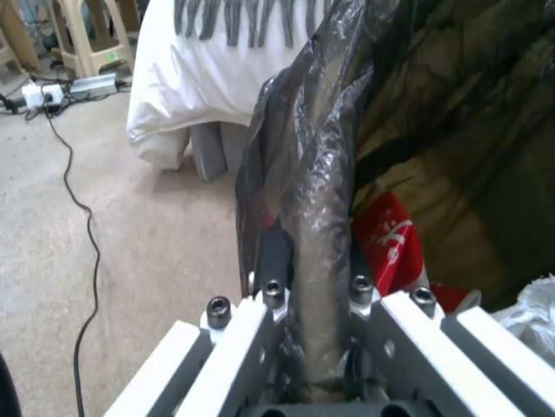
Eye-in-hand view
* **depth diff the surface at (167, 132) - the surface at (181, 71):** 5.2 in
* **depth diff the surface at (158, 282) - the surface at (104, 348):** 4.6 in
* **depth diff the surface at (50, 52) - the surface at (79, 277):** 55.2 in
* **measured depth of the surface at (184, 19):** 29.1 in
